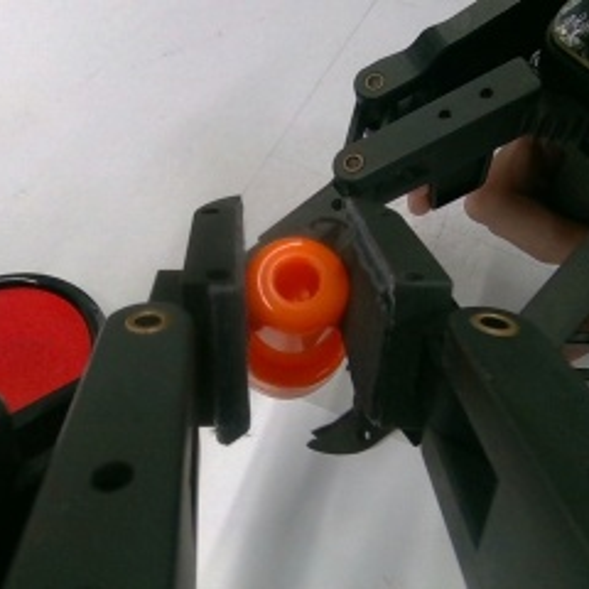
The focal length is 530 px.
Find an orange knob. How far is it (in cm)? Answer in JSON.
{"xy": [295, 271], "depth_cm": 10.5}
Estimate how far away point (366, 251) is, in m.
0.10
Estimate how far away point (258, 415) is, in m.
0.19
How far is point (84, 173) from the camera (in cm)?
24.7
